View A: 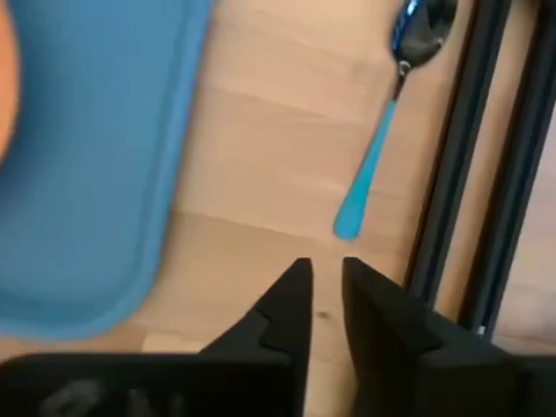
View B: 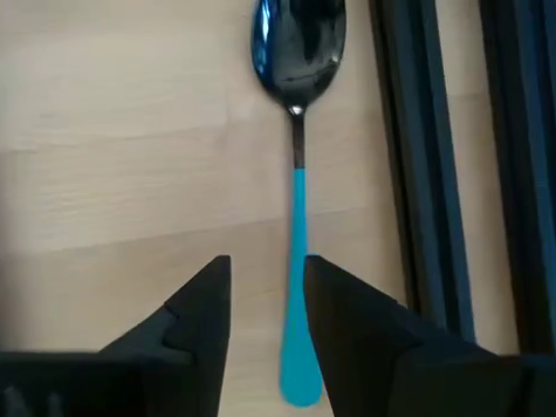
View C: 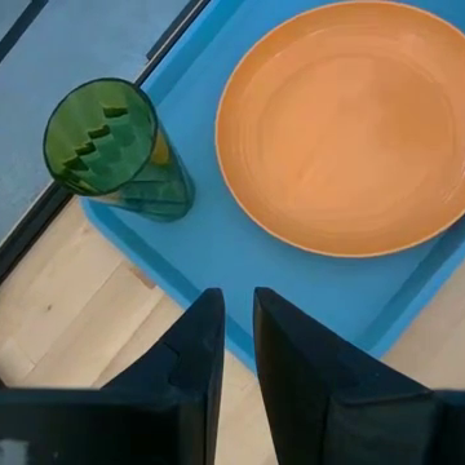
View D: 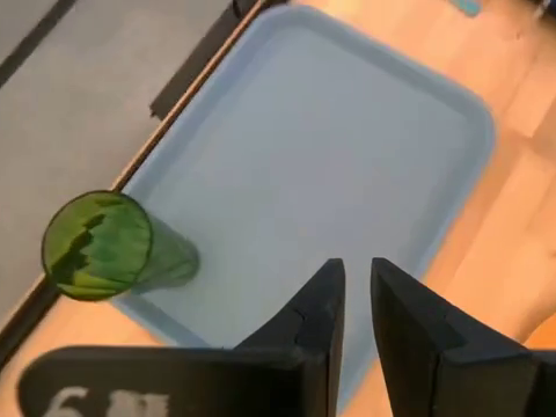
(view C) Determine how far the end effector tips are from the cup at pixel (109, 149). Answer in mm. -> About 276 millimetres
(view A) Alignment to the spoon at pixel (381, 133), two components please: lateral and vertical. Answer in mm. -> Right by 56 millimetres, up by 7 millimetres
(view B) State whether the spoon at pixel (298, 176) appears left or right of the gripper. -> Right
